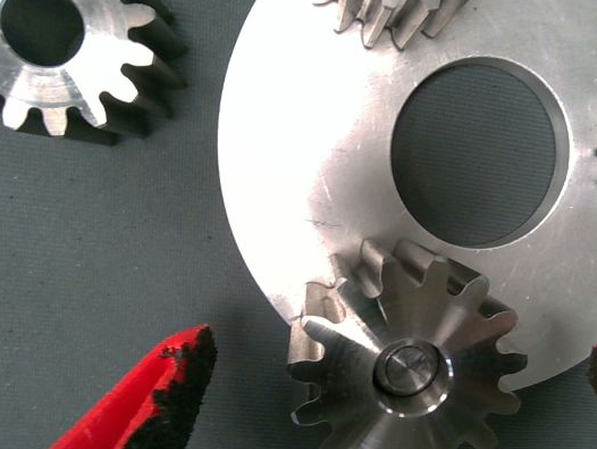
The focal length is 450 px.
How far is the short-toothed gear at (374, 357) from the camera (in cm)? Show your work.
Actual size ≈ 4.9 cm
Endpoints: (297, 323), (502, 414)
Apparent size = √((502 - 297)² + (414 - 323)²) = 224 px
Distance = focal length · actual size / apparent size = 450 · 4.9 / 224 = 9.8 cm
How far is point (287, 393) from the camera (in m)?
0.13
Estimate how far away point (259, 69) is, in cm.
10.7
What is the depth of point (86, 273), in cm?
11.8
